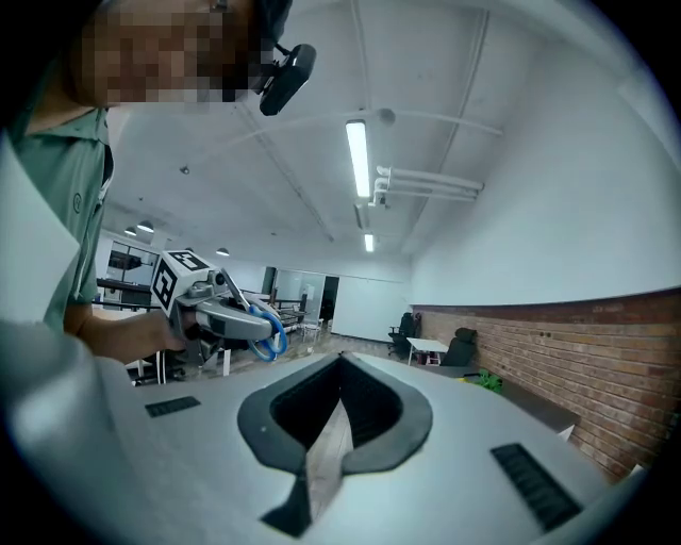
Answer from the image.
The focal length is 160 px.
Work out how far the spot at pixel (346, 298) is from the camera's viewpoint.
About 209.1 inches from the camera.

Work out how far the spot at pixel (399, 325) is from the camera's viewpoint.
About 193.3 inches from the camera.

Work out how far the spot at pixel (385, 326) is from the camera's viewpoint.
About 195.6 inches from the camera.

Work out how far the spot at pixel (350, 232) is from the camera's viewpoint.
About 185.4 inches from the camera.

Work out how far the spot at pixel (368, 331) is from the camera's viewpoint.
About 197.8 inches from the camera.

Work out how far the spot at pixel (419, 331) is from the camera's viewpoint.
About 147.3 inches from the camera.

